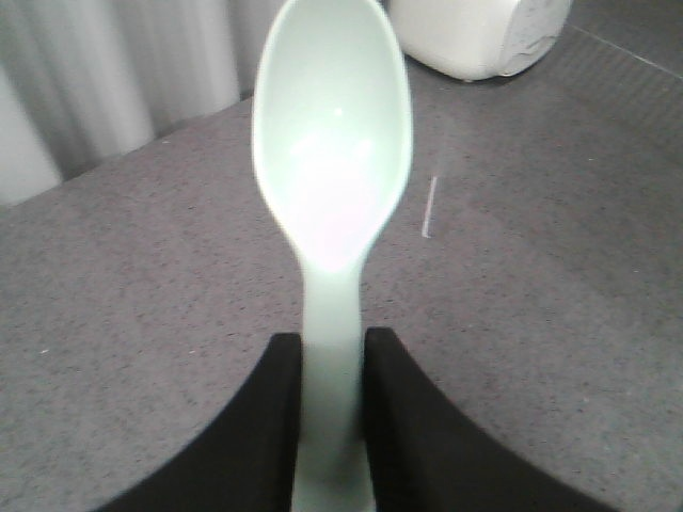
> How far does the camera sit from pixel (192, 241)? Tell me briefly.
The distance between the lens and pixel (192, 241) is 572 millimetres.
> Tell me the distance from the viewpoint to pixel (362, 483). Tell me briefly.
Measured from the camera, pixel (362, 483) is 116 millimetres away.
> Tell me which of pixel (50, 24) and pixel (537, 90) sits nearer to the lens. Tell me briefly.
Looking at pixel (50, 24) and pixel (537, 90), the camera sits closer to pixel (50, 24).
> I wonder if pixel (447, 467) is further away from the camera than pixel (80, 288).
No
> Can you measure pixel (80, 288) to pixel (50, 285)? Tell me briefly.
The segment joining pixel (80, 288) and pixel (50, 285) has a length of 32 millimetres.
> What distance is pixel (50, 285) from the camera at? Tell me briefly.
Pixel (50, 285) has a depth from the camera of 541 millimetres.
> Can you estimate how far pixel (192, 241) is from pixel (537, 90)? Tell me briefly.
A string stretched from pixel (537, 90) to pixel (192, 241) would measure 507 millimetres.
